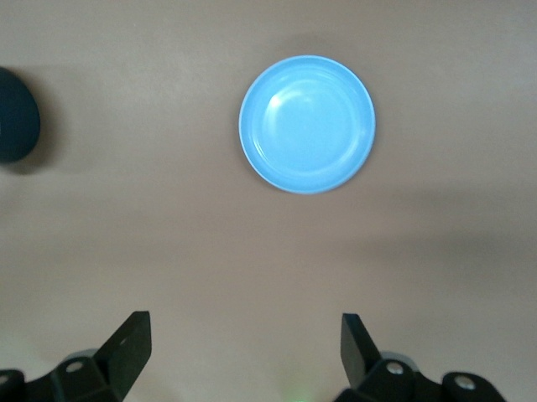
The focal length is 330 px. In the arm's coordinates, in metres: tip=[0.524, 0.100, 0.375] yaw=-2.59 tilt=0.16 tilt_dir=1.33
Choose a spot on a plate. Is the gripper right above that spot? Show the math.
Plate: at (306, 119)
Where the gripper would land: (287, 189)
Error right in the image ≈ 0.028 m
Error up in the image ≈ 0.107 m
Image right, in the arm's axes = (cos(yaw), sin(yaw)) = (cos(-2.59), sin(-2.59)) = (-0.852, -0.524)
Image up, in the arm's axes = (-sin(yaw), cos(yaw)) = (0.524, -0.852)
Move = error right × image right + error up × image up = 0.028 × (-0.852, -0.524) + 0.107 × (0.524, -0.852) = (0.032, -0.106) m
Target = tip + move = (0.524, 0.100) + (0.032, -0.106) = (0.556, -0.006) m
Distance to move = √(0.032² + (-0.106)²) = 0.111 m
Lined up (within 0.02 m)? 0.111 ≥ 0.02, so no
